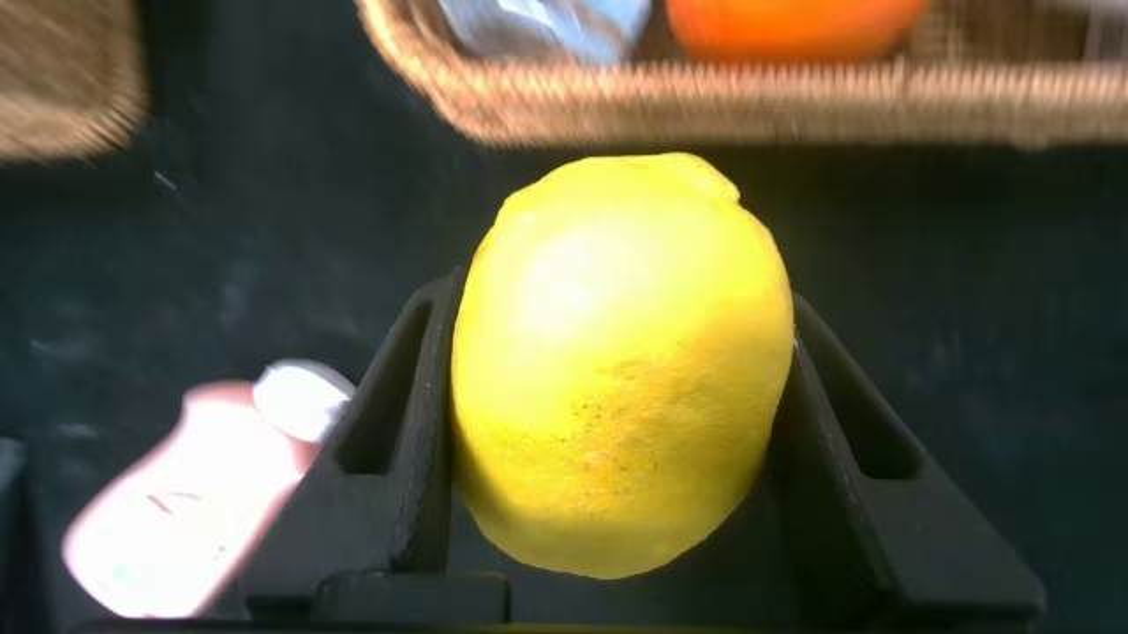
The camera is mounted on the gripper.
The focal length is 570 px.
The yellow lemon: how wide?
~57 millimeters
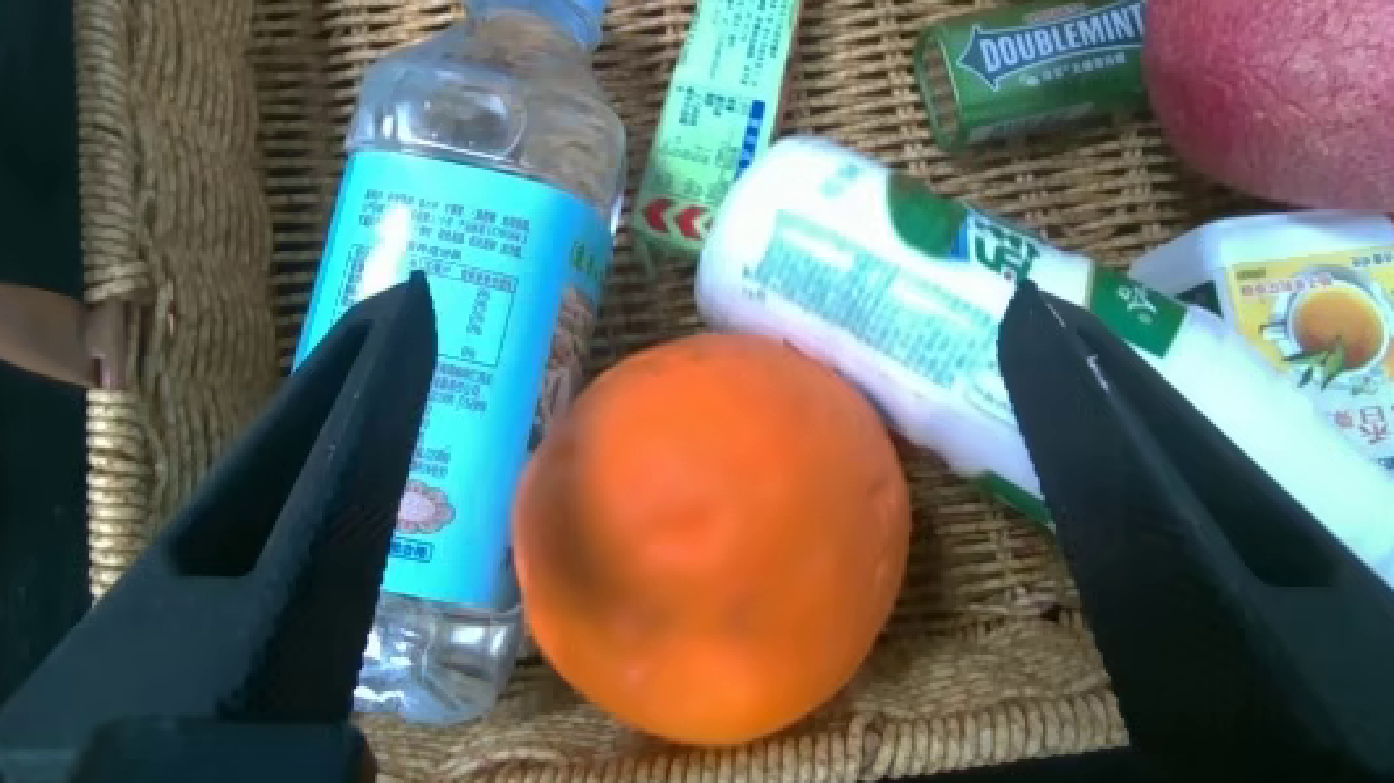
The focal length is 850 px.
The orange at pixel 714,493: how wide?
~71 millimeters
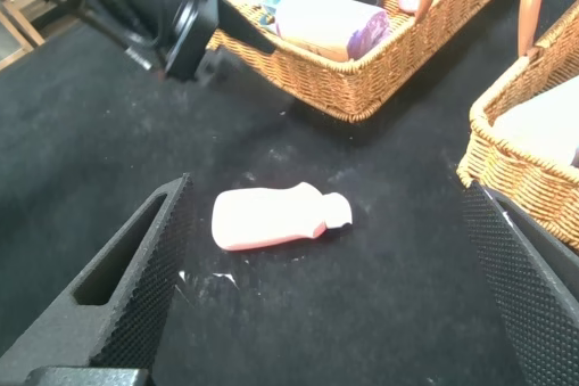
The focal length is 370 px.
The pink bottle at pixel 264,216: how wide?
~46 millimeters
